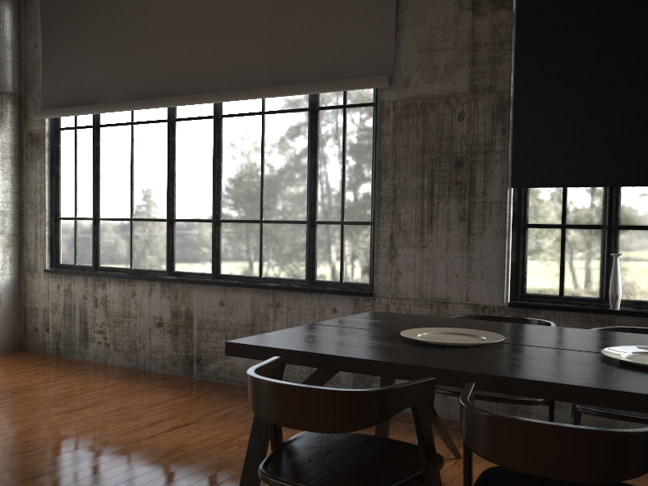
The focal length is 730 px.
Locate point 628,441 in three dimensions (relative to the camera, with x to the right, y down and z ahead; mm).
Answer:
(899, 586, 2156)

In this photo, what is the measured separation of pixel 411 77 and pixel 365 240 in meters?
1.45

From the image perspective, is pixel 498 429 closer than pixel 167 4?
Yes

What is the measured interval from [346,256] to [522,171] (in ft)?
5.70

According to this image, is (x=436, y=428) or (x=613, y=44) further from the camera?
(x=613, y=44)

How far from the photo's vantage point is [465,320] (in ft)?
14.8

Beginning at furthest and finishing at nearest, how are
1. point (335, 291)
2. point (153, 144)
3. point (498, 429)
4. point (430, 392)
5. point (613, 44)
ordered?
point (153, 144) → point (335, 291) → point (613, 44) → point (430, 392) → point (498, 429)

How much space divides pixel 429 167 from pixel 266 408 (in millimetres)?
3641

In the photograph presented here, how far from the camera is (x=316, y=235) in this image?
669cm

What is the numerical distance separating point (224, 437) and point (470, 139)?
2989mm

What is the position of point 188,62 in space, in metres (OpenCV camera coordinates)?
(-1.35, -1.79, 7.25)

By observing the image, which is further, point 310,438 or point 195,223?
point 195,223

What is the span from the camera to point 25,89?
8577 mm

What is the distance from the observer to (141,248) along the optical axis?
7803 millimetres

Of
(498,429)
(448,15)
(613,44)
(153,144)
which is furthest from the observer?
(153,144)

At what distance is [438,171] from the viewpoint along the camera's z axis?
19.6ft

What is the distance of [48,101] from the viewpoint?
8311mm

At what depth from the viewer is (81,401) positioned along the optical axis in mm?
6299

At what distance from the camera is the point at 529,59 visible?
5.62 meters

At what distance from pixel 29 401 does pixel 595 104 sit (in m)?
5.21

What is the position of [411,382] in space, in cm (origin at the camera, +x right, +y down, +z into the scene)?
(33, 53, 278)

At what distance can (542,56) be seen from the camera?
5.57 metres

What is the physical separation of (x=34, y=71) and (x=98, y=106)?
1.34 meters
